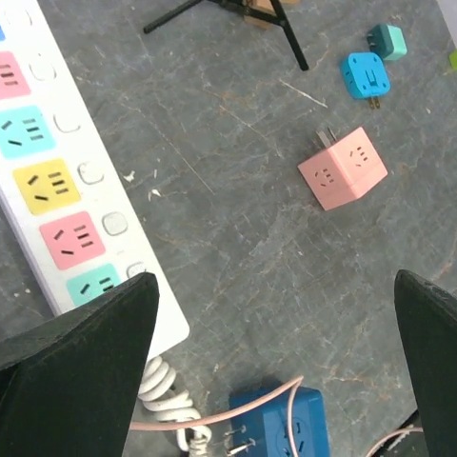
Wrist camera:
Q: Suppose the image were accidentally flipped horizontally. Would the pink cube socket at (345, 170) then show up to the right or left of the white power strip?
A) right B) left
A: B)
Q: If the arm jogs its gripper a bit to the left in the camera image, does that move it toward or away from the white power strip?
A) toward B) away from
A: A)
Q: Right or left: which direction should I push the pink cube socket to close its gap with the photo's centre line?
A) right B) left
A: B)
